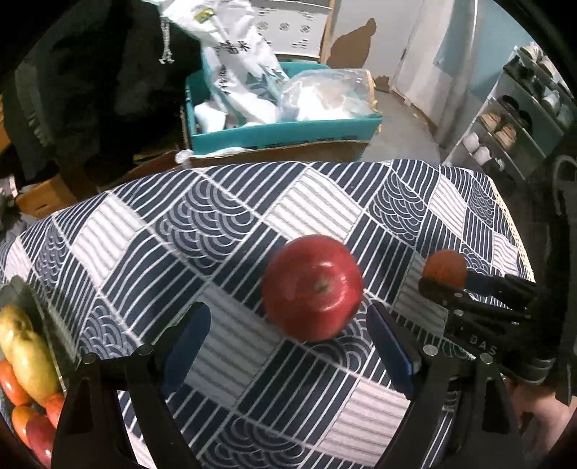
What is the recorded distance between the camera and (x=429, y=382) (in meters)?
0.052

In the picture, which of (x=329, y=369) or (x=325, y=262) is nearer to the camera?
(x=325, y=262)

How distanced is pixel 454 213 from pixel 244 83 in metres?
0.395

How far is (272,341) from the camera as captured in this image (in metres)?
0.158

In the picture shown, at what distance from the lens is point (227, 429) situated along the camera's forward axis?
0.113 m

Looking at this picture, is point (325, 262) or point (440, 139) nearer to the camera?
point (325, 262)

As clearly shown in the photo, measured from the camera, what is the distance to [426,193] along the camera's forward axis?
0.246 meters

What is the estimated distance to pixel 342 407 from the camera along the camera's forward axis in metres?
0.140

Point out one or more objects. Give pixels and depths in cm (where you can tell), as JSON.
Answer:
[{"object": "clear tray", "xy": [43, 324]}, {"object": "teal cardboard box", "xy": [281, 136], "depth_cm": 31.5}, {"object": "red apple", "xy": [312, 286], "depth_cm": 12.4}, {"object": "dark jacket", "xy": [89, 90]}, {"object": "shoe rack", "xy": [515, 118]}]

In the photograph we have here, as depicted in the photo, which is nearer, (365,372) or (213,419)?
(213,419)

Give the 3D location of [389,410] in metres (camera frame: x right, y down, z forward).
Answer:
(0.090, 0.148, 0.138)

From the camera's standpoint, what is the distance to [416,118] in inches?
46.49

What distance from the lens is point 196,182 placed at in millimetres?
191

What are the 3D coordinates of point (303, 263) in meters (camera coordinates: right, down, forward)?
(0.009, 0.012, 0.127)

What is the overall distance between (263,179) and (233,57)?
0.804 ft

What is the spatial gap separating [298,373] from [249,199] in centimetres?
15.5

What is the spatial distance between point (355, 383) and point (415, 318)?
3.53 inches

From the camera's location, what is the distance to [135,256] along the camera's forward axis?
0.497 feet
